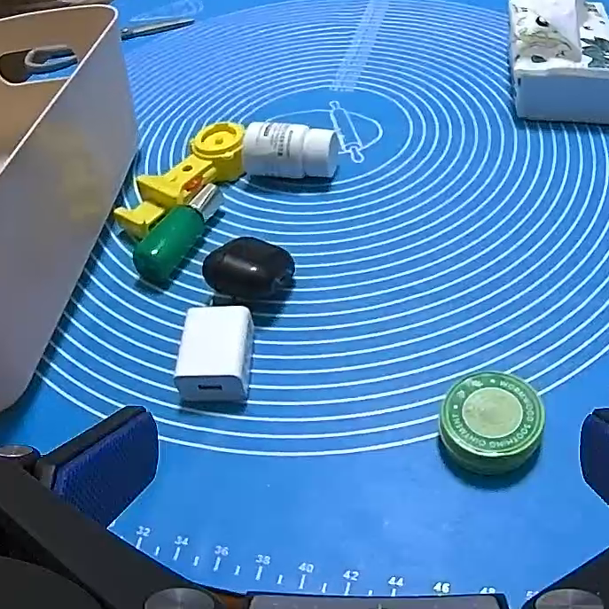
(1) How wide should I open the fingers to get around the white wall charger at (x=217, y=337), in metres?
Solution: 0.039
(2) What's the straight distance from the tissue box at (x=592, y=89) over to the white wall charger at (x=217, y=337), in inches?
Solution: 13.0
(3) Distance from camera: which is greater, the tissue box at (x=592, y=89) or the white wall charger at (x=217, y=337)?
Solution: tissue box
